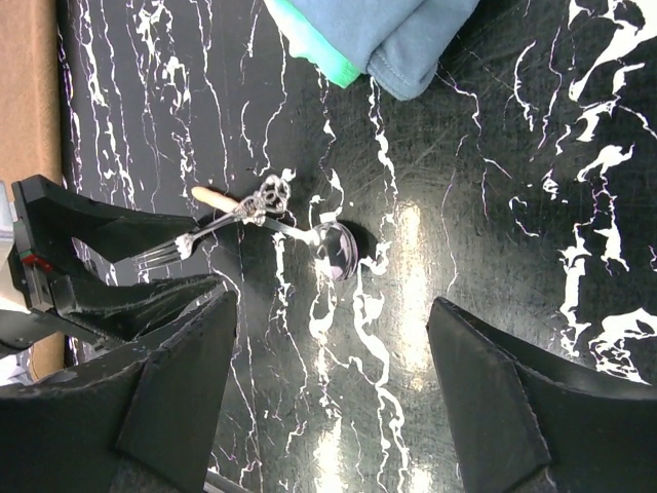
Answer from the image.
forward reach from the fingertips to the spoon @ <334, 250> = 8.2 cm
